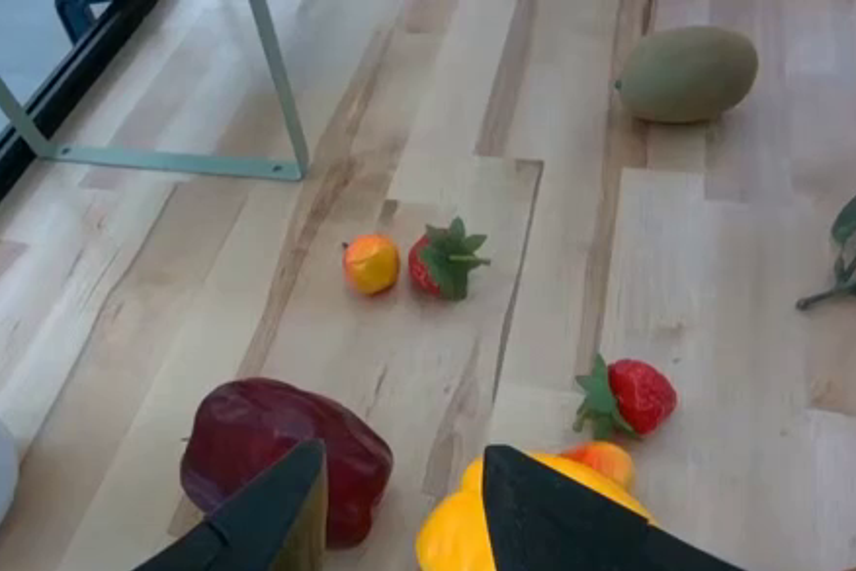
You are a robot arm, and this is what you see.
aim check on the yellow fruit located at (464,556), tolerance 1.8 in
nope
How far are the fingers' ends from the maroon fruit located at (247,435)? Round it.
Around 5 in, I'd say.
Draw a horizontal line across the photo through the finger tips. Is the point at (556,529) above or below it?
In the photo, the point at (556,529) is below the finger tips.
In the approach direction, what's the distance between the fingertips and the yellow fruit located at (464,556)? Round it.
3 in forward.
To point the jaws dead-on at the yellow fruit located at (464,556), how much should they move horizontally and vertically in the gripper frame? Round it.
Move the gripper 1 in right and 3 in down.
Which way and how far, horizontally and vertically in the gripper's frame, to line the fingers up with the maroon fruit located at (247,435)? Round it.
In the gripper frame, pointing the fingers straight at the maroon fruit located at (247,435) calls for a shift of 2 in left and 2 in down.
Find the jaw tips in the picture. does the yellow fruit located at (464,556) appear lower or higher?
In the picture, the yellow fruit located at (464,556) appears lower than the jaw tips.
